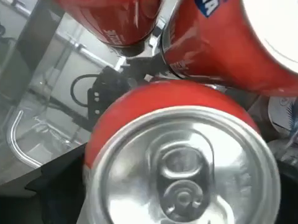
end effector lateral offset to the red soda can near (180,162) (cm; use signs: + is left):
-0.2
